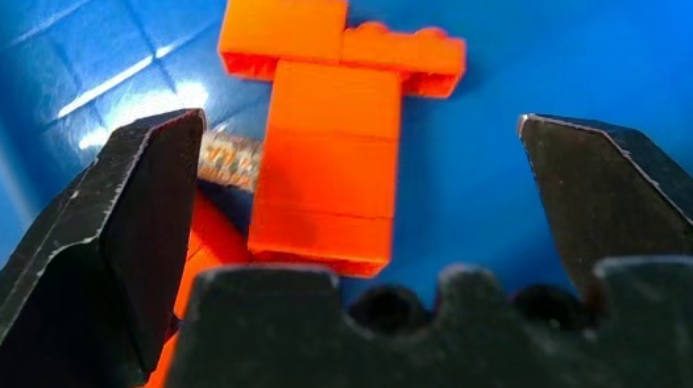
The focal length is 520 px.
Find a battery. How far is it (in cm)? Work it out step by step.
Position in the image: (229, 157)
Edges: (223, 184), (234, 135)
Apparent size = √((234 − 223)² + (184 − 135)²) = 50 px
Physical size ≈ 1.2 cm
Depth = focal length × physical size / apparent size = 520 × 1.2 / 50 = 12.5 cm
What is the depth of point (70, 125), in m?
0.13
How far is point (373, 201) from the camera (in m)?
0.11
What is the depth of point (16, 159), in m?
0.13
